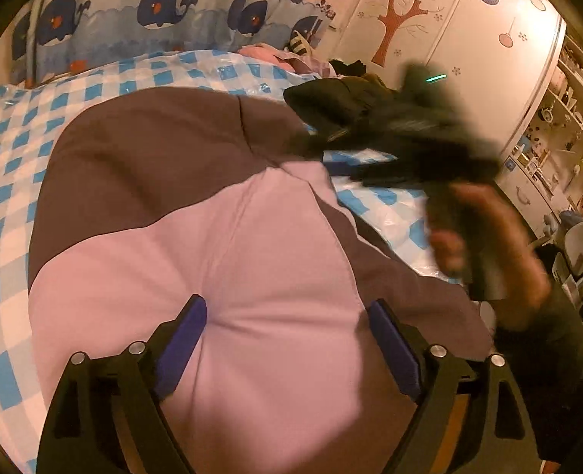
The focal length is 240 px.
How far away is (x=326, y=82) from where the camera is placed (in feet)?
2.088

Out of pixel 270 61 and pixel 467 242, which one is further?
pixel 270 61

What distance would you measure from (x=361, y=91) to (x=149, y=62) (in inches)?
28.65

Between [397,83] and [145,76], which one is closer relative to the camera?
[145,76]

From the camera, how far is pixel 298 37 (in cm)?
101.0

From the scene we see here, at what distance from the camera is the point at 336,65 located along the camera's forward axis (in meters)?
1.212

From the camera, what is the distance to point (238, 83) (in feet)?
2.061

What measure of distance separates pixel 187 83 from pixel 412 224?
2.270 feet

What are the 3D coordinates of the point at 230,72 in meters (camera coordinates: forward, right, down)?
(0.629, -0.201, -0.550)

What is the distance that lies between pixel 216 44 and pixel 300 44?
0.510 metres

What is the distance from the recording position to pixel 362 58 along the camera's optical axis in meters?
1.228

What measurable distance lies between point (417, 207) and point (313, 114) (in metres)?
0.403

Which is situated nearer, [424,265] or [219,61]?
[424,265]

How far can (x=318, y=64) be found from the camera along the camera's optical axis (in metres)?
0.903

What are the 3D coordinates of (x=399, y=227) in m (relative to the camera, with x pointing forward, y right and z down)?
(0.357, 0.176, -0.016)

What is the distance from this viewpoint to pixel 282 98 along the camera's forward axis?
2.208ft

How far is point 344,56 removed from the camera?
4.217 feet
